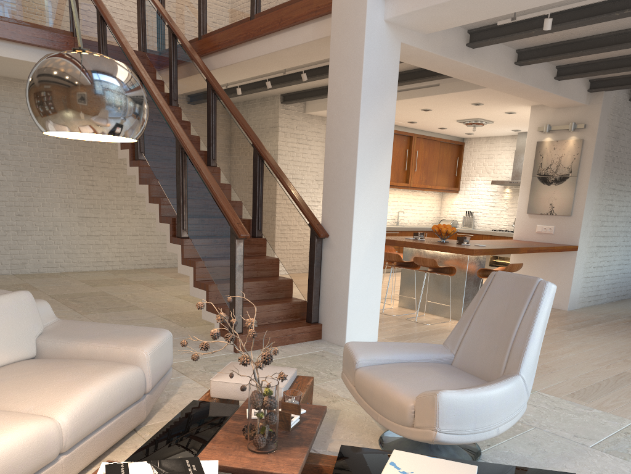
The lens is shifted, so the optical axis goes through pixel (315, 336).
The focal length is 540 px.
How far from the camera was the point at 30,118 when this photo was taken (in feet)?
26.6

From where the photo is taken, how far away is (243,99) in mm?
9674

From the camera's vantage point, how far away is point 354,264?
4992mm

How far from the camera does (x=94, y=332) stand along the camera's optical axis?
3273 millimetres

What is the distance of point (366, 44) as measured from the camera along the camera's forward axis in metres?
4.52

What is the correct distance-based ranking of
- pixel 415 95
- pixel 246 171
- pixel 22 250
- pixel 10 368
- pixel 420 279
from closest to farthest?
pixel 10 368 < pixel 246 171 < pixel 420 279 < pixel 415 95 < pixel 22 250

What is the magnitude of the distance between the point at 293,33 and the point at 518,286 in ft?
13.0

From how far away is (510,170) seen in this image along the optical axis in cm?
1096

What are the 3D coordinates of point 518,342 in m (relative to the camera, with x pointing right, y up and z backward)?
(1.10, -0.03, -2.90)

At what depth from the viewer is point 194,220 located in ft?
16.9

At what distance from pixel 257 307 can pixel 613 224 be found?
595 centimetres

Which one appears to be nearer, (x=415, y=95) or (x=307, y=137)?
(x=415, y=95)

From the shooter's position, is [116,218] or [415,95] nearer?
[415,95]

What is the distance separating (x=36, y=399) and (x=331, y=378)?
89.6 inches

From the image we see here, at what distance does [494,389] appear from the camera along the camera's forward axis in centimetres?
260

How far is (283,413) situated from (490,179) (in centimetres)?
1046

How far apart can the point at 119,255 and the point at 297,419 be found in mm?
7986

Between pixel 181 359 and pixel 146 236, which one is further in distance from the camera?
pixel 146 236

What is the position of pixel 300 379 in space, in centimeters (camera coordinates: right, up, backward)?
(-9, -24, -306)

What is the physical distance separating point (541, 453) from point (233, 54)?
18.5 ft

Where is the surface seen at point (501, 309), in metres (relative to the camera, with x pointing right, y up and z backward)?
(1.07, 0.16, -3.09)

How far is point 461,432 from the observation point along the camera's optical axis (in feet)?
8.24

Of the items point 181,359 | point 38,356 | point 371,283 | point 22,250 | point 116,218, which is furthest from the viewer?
point 116,218
